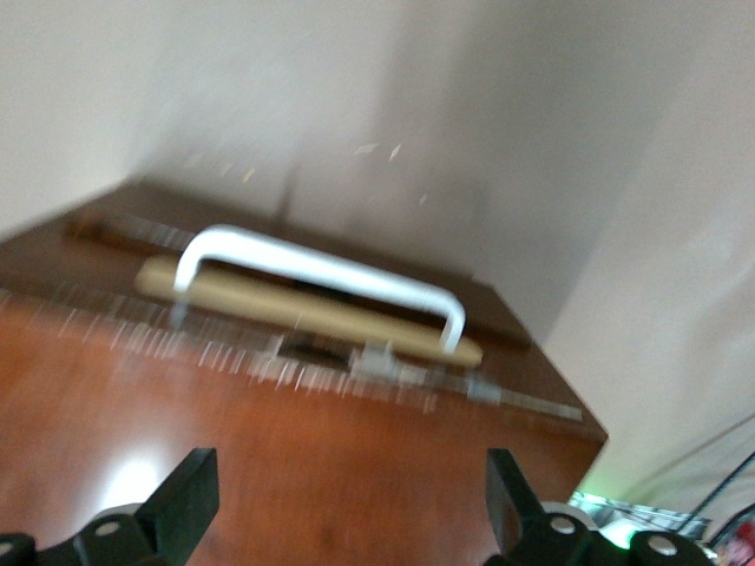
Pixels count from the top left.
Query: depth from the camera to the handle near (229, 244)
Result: about 9.6 inches
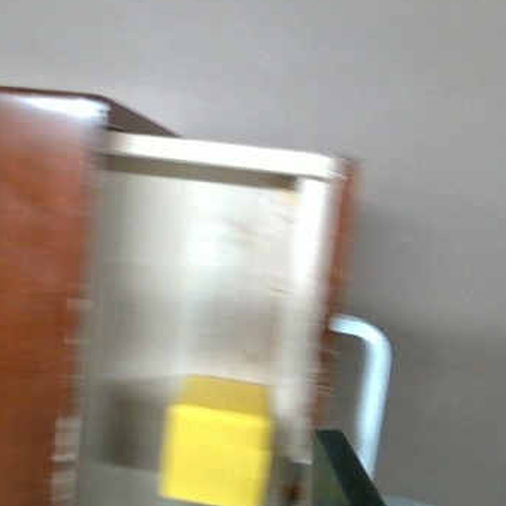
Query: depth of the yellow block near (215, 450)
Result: about 10.7 inches
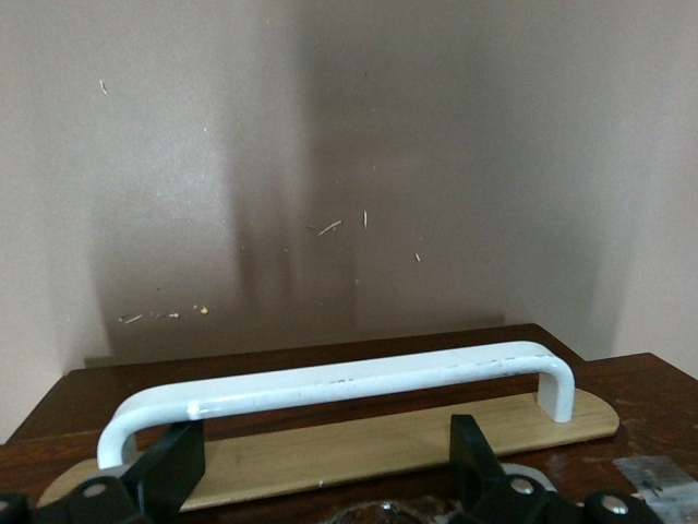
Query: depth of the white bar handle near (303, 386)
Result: about 5.5 inches
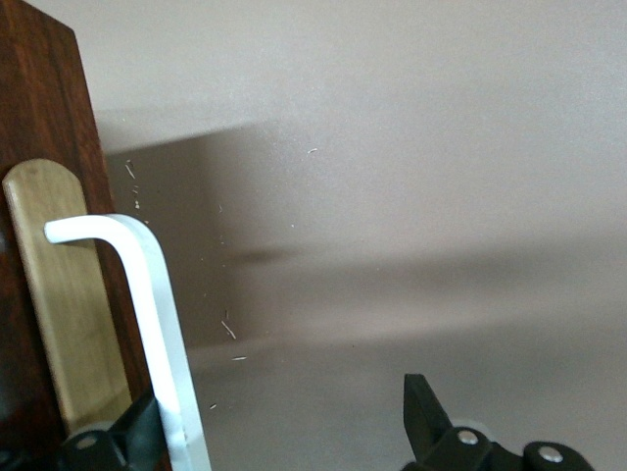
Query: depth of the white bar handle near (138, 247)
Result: about 4.7 inches
